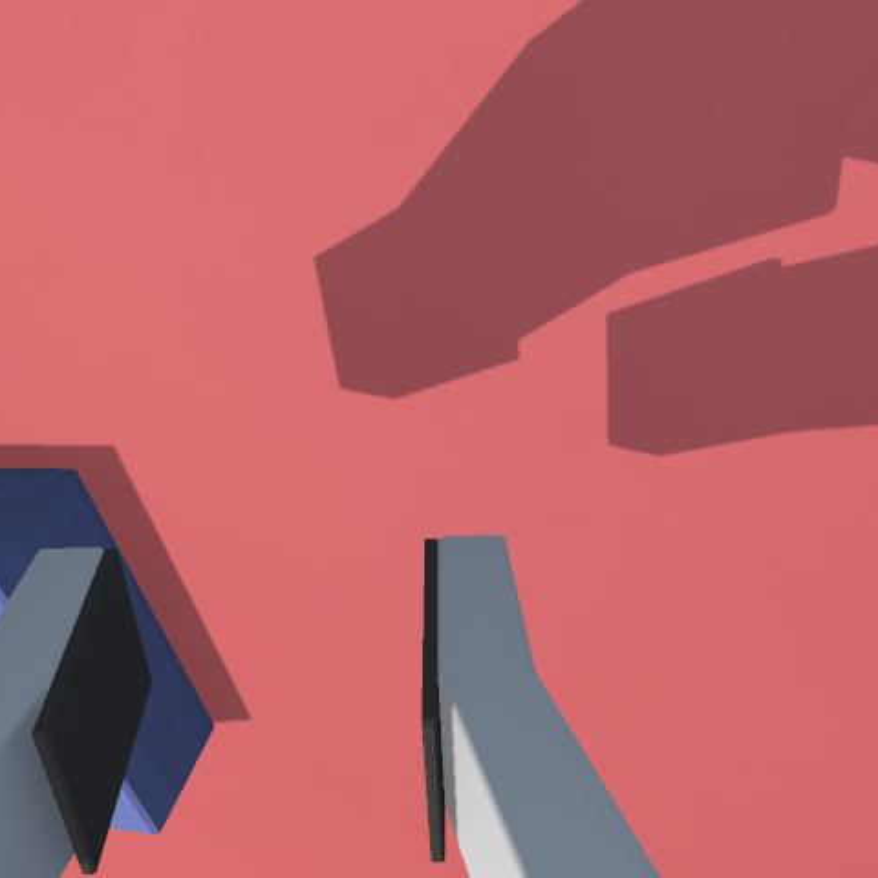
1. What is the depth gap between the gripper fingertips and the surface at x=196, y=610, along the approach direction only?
~5.7 cm
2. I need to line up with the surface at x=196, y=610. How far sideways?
left 2.8 cm
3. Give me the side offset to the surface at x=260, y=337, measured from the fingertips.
left 0.7 cm
